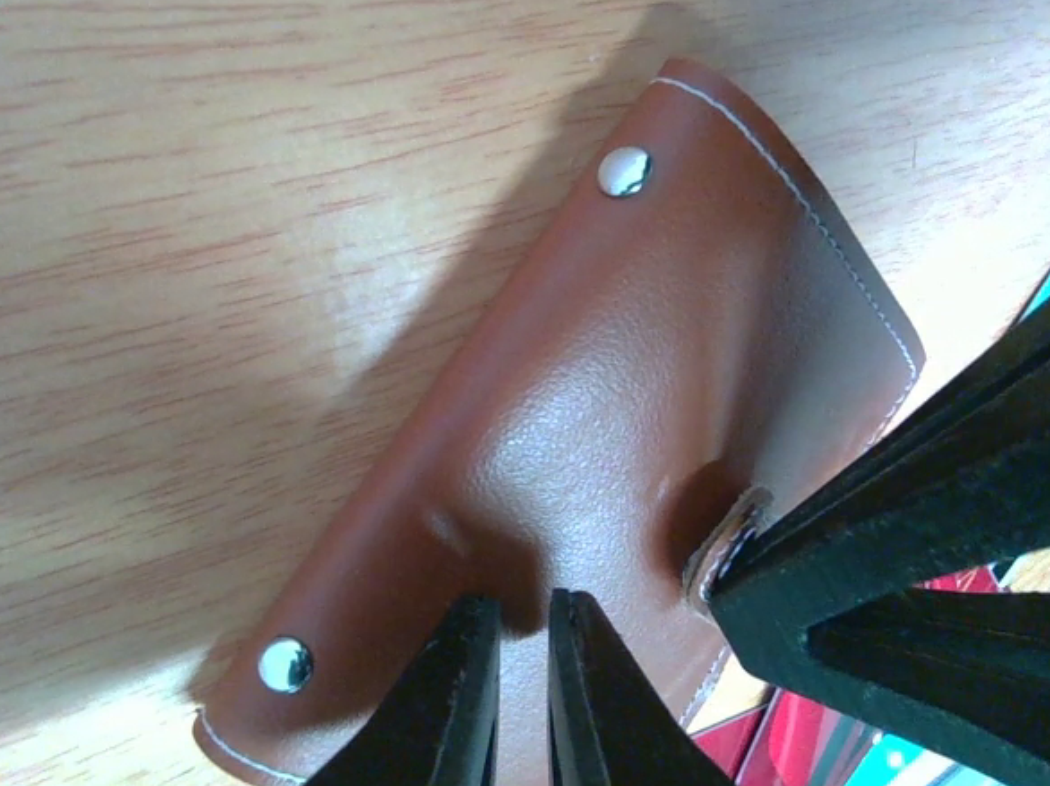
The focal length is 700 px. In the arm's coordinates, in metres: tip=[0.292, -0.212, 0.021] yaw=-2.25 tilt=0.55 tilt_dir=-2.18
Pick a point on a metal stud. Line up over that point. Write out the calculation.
Metal stud: pixel (626, 167)
Going straight down, the gripper lands at: (510, 613)
Offset right in the image ≈ 0.018 m
Offset up in the image ≈ 0.058 m
Image right, in the arm's axes = (cos(yaw), sin(yaw)) = (cos(-2.25), sin(-2.25)) = (-0.628, -0.778)
Image up, in the arm's axes = (-sin(yaw), cos(yaw)) = (0.778, -0.628)
Move = offset right × image right + offset up × image up = 0.018 × (-0.628, -0.778) + 0.058 × (0.778, -0.628) = (0.034, -0.050) m
Target = tip + move = (0.292, -0.212) + (0.034, -0.050) = (0.326, -0.262) m
Distance to move = √(0.034² + (-0.050)²) = 0.060 m
Lined up before moving (within 0.02 m)? 0.060 ≥ 0.02, so no
